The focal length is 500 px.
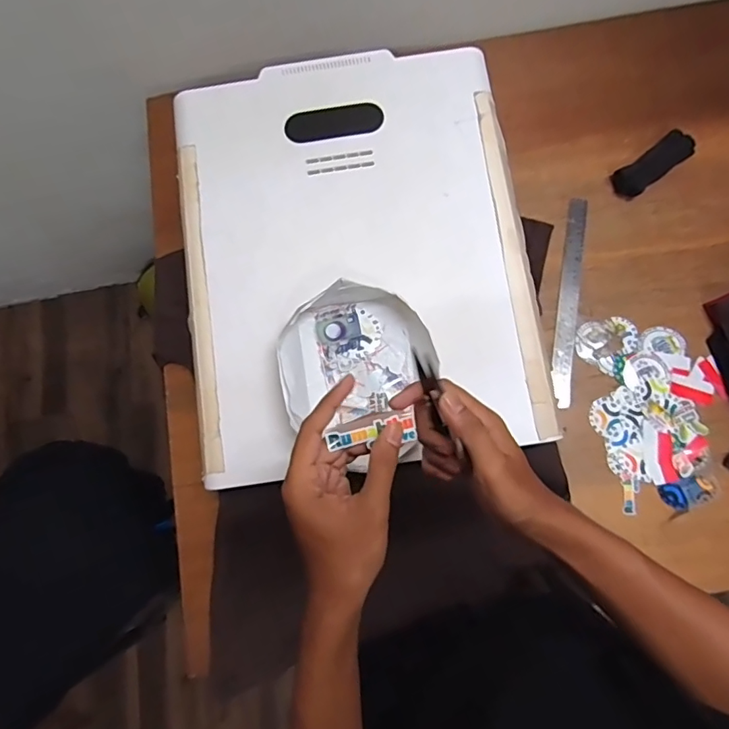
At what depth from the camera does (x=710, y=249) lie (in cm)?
73.5

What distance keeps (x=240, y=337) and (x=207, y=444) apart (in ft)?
0.416

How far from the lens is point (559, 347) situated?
0.727m

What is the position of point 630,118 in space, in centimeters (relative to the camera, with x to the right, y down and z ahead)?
(43.7, -40.5, 82.2)

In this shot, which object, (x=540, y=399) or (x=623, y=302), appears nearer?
(x=540, y=399)

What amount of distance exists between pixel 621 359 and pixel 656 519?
0.223 metres

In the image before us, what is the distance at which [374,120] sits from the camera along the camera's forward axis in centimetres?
61.6

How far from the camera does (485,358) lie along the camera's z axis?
0.561m

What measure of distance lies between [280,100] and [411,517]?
0.590m

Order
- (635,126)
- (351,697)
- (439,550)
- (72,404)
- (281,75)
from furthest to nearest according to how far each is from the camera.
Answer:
(72,404)
(635,126)
(439,550)
(281,75)
(351,697)

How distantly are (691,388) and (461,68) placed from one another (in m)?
0.536

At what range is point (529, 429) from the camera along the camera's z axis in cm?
54.6

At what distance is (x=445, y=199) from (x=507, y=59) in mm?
425

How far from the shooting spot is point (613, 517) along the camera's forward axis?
68.2 centimetres

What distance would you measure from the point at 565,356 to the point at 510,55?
0.520m

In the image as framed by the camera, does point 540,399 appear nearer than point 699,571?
Yes

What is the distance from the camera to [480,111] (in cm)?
61.5

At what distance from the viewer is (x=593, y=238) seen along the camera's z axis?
0.756 meters

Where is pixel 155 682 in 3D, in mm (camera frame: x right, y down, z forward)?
(-564, 857, 1347)

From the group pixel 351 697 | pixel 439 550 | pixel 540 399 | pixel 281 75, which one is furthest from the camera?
pixel 439 550

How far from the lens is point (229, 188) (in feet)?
1.999

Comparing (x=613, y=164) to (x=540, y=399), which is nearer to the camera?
(x=540, y=399)

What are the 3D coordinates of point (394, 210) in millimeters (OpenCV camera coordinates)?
(36, -184, 596)
